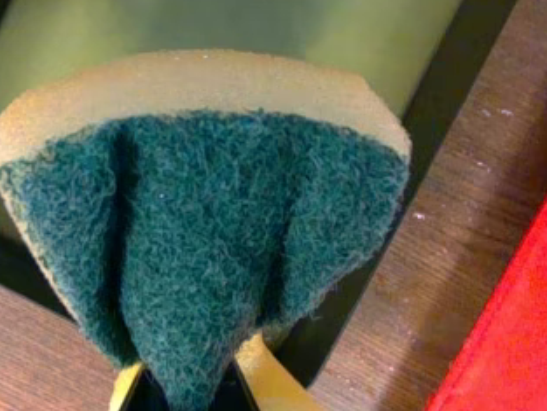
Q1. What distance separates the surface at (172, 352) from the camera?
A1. About 76 millimetres

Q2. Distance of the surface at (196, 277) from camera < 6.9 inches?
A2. Yes

